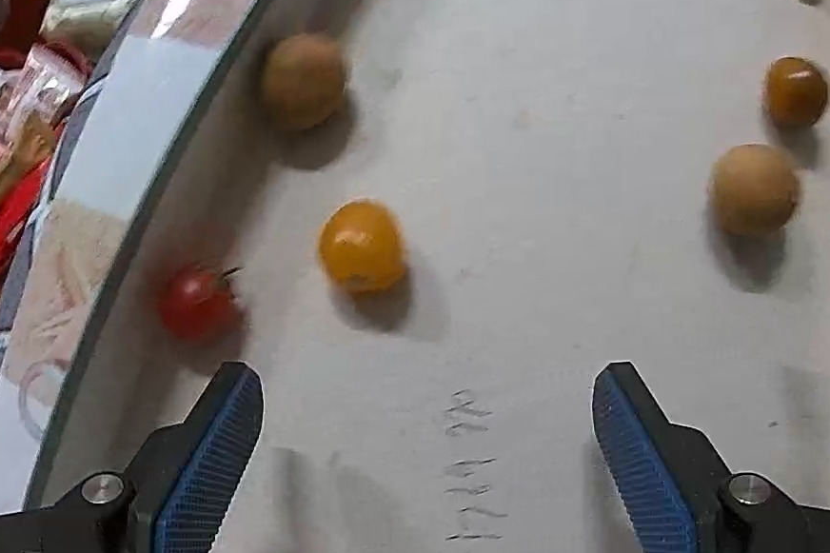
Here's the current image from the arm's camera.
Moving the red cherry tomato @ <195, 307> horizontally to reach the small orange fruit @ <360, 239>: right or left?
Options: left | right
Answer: right
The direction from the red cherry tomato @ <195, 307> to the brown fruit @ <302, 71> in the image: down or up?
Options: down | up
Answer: up
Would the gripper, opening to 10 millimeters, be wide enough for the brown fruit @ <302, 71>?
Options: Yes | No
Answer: No
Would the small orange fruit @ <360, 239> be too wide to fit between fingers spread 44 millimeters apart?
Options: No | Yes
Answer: No
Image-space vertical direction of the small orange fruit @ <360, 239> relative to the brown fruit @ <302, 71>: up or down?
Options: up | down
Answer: down
